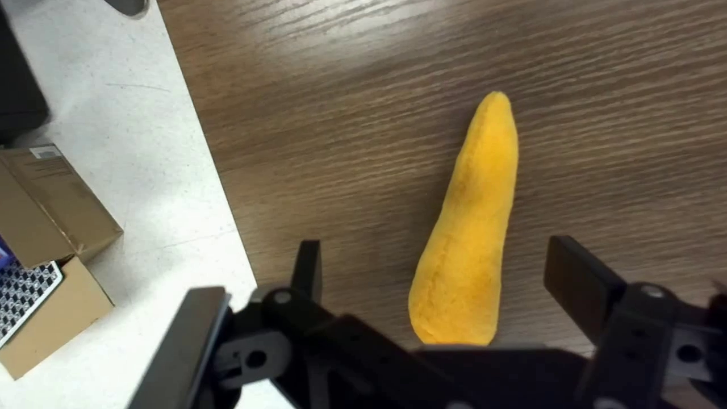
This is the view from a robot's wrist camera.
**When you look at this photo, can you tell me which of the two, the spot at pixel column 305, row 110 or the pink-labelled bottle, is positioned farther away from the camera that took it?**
I don't see any pink-labelled bottle in this image.

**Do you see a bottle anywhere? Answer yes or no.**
No.

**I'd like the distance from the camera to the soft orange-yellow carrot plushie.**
17.0 centimetres.

